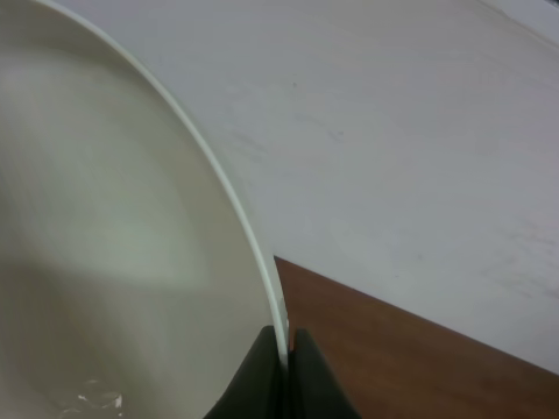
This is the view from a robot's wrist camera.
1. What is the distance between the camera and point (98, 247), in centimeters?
14.6 cm from the camera.
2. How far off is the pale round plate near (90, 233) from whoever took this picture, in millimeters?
Roughly 146 mm.
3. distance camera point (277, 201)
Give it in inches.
Estimated at 18.6 in.
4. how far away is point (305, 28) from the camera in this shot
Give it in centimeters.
Maybe 35.2 cm.
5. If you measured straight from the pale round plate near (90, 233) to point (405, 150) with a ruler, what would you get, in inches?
~13.6 in
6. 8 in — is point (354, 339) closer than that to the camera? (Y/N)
N
